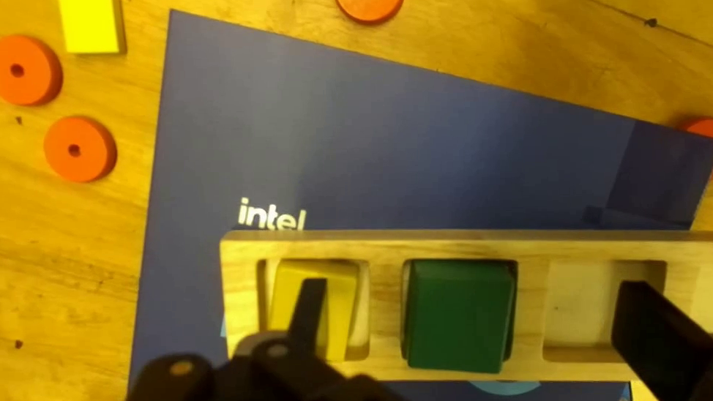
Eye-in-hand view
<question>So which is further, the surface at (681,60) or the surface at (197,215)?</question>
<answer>the surface at (681,60)</answer>
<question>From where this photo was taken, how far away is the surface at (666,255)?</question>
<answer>~17.8 centimetres</answer>
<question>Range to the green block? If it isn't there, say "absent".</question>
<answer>~17.4 centimetres</answer>
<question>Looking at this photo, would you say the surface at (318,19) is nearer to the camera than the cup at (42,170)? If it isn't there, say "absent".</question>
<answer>absent</answer>
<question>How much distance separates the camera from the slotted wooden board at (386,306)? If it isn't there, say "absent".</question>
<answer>~18.7 centimetres</answer>
